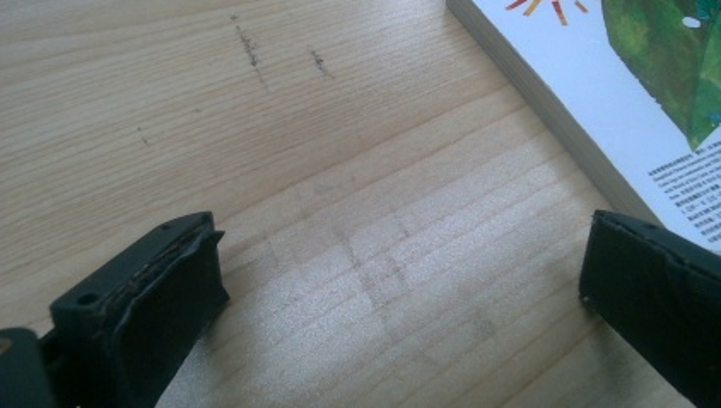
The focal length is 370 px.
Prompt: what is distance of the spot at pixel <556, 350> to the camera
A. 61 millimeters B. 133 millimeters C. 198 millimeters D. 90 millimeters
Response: D. 90 millimeters

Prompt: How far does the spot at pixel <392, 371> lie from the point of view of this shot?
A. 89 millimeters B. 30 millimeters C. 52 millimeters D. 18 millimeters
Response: A. 89 millimeters

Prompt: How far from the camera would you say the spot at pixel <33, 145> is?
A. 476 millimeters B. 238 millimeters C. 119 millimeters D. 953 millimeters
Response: C. 119 millimeters

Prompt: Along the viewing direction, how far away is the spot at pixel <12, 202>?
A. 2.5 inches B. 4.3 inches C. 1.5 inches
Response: B. 4.3 inches

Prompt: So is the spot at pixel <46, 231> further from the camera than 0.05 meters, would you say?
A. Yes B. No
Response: A. Yes

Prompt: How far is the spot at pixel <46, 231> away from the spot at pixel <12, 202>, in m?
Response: 0.016 meters

